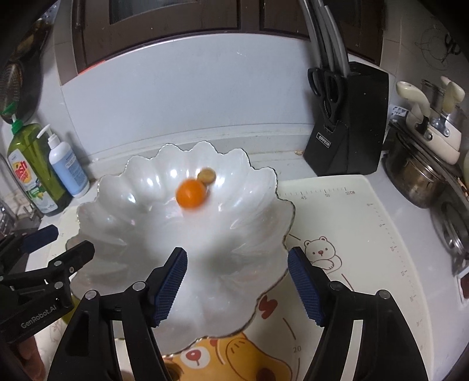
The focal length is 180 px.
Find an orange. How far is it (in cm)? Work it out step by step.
Pixel: (191, 193)
Opposite edges: (191, 178), (191, 208)
Span in pixels = 208 − 178 = 30 px
Actual span ≈ 4.4 cm
Depth = focal length × actual span / span in pixels = 180 × 4.4 / 30 = 26.4 cm
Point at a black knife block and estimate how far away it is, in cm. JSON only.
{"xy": [349, 148], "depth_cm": 26.3}
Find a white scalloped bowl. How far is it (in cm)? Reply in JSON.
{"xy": [232, 238], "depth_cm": 23.2}
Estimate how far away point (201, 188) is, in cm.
26.3
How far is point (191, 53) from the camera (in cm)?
21.8
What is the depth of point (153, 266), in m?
0.21
